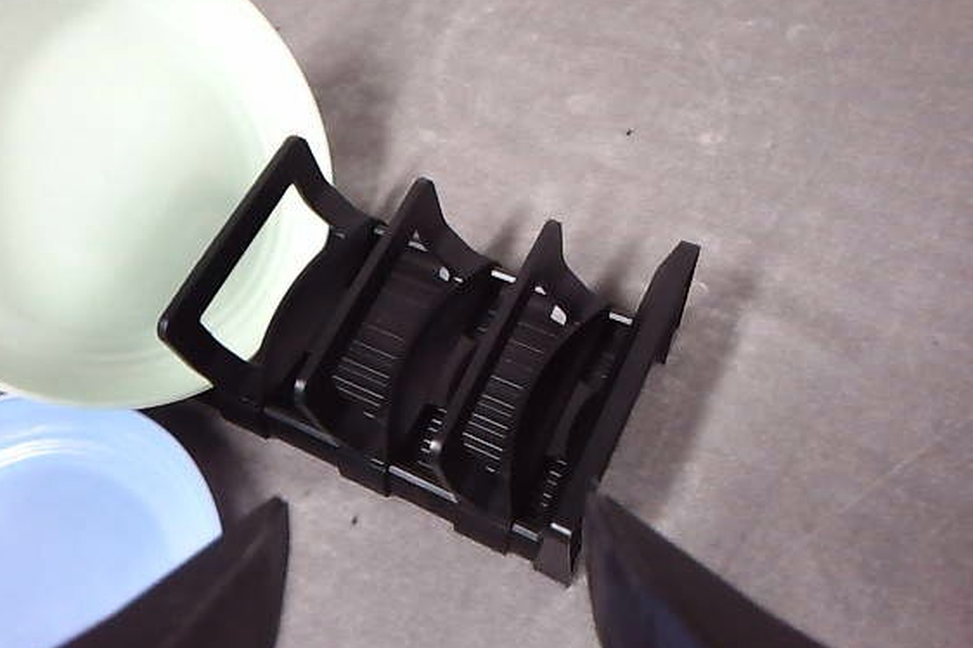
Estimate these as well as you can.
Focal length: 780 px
What is the projected distance from the fingertips to the rack at pixel (x=437, y=380) along the approach direction? Measure in inches. Answer in JSON.
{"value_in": 8.2}
sideways offset the green plate at pixel (x=56, y=155) vs gripper
Measure in inches. Answer in JSON. Use signs: + is right.
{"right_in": -6.2}
Please tell me how far I should go up or down in the gripper's frame to center on the green plate at pixel (x=56, y=155). Measure in inches. Answer in JSON. Positive means down.
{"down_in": -0.9}
remaining TCP advance to the green plate at pixel (x=56, y=155)? Measure in inches. Answer in JSON.
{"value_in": 8.9}
